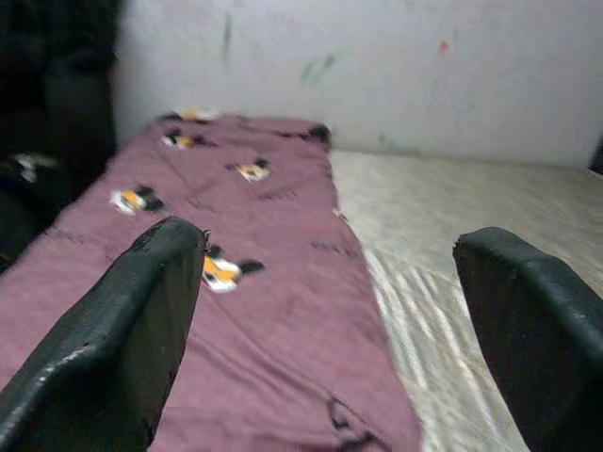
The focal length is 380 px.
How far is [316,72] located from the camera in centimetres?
133.5

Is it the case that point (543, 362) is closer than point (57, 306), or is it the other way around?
point (543, 362)

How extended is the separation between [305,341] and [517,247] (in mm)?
508

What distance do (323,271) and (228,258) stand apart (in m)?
0.18

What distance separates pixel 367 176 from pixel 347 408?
874mm

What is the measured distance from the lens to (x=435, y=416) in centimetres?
50.4

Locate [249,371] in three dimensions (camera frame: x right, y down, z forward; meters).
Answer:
(-0.066, 0.196, 0.508)

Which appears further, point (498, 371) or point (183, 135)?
point (183, 135)

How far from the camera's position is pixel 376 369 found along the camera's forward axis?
51.2cm

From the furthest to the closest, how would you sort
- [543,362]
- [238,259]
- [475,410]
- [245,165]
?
1. [245,165]
2. [238,259]
3. [475,410]
4. [543,362]

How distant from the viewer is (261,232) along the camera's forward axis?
824 mm

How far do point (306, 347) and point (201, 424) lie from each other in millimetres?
171

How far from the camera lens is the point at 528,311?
7.2 centimetres

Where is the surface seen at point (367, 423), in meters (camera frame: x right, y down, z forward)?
(0.079, 0.233, 0.447)

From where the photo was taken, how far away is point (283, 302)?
63.8 cm

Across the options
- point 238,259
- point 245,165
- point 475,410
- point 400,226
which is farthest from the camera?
point 245,165

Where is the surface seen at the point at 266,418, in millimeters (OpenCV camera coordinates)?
(-39, 230, 451)

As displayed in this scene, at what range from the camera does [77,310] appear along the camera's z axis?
61 millimetres

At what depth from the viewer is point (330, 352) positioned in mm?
541

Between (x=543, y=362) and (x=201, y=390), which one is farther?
(x=201, y=390)

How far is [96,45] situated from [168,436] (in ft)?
3.24

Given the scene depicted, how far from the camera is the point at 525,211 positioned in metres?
1.12
